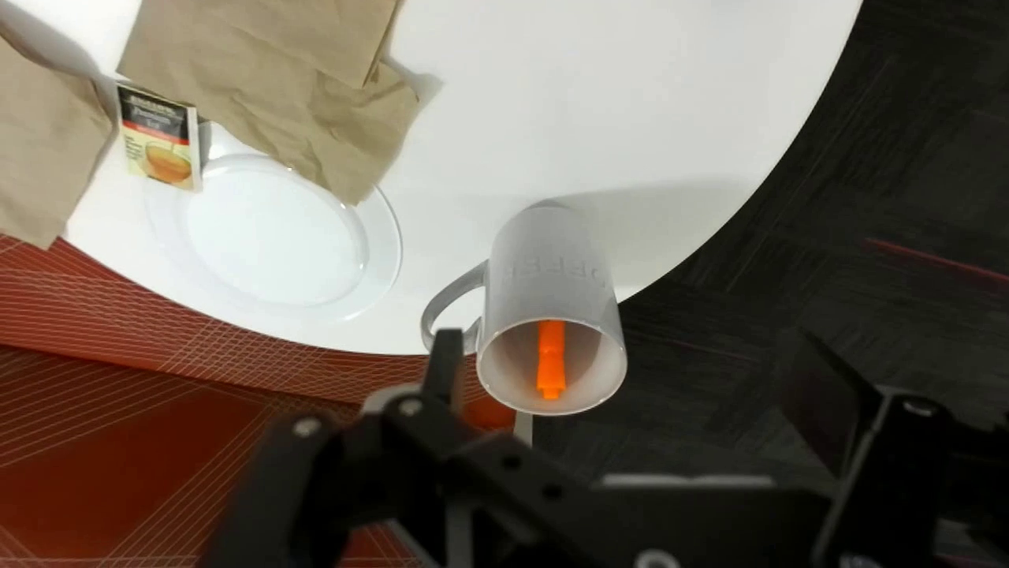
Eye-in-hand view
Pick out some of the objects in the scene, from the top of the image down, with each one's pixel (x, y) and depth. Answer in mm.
- brown paper napkin: [55, 127]; 383 mm
- tea bag packet: [160, 135]; 378 mm
- brown paper napkin: [340, 137]; 376 mm
- white plate: [258, 235]; 430 mm
- white mug: [544, 263]; 350 mm
- orange plastic object: [551, 380]; 371 mm

